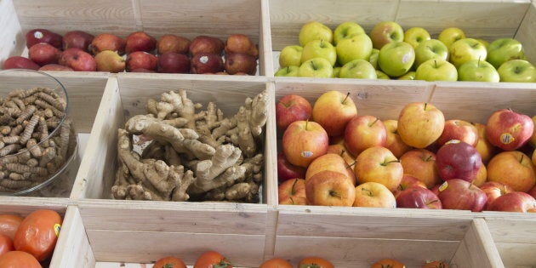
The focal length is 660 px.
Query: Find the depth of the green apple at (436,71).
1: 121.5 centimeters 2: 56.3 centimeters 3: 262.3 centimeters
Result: 1
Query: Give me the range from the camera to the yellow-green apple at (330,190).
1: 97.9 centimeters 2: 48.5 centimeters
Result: 1
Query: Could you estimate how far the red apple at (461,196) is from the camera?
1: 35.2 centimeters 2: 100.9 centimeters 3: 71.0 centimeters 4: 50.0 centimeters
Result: 2
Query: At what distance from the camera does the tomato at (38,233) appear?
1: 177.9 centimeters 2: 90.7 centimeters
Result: 2
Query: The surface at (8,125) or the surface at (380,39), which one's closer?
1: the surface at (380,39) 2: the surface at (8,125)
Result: 2
